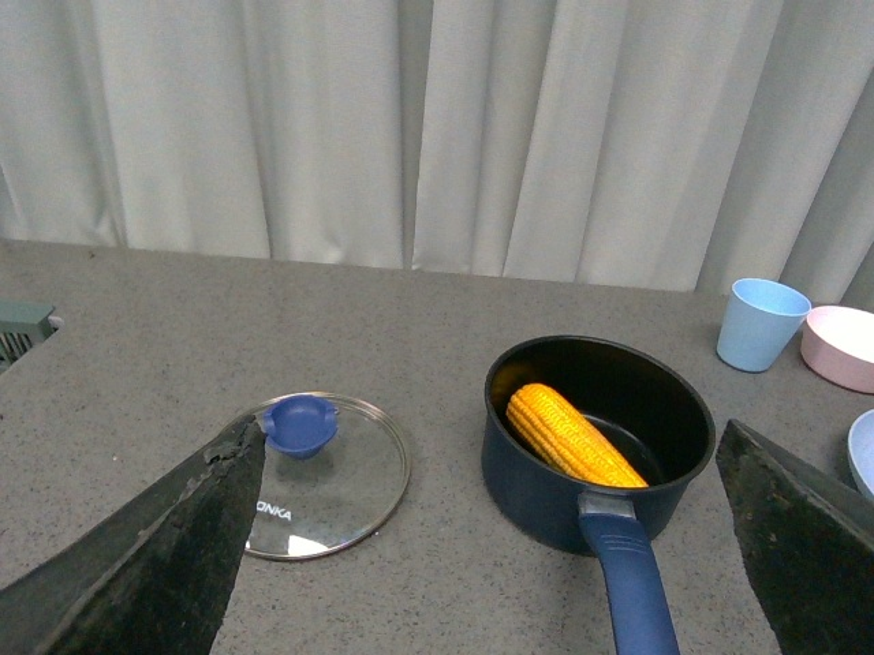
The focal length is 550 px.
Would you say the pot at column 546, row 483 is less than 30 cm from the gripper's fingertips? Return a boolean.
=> true
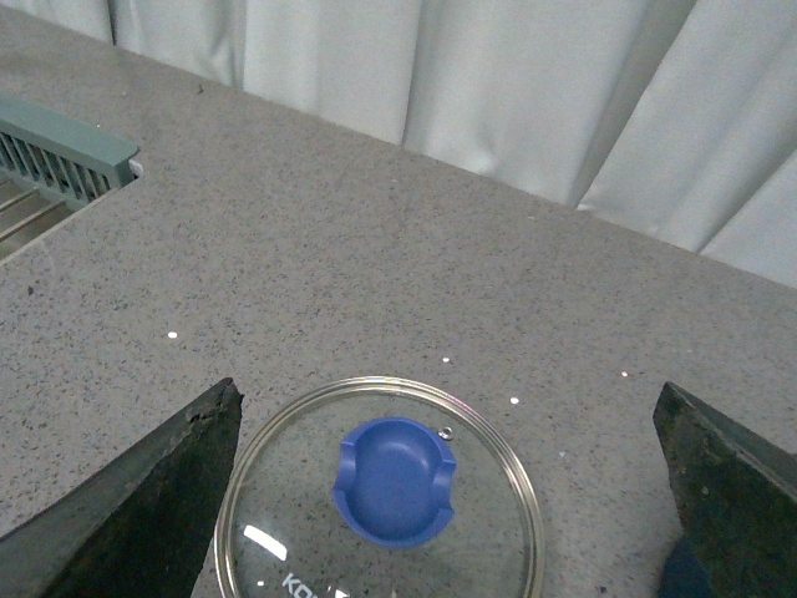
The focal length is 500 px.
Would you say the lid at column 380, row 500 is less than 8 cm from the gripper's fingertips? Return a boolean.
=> false
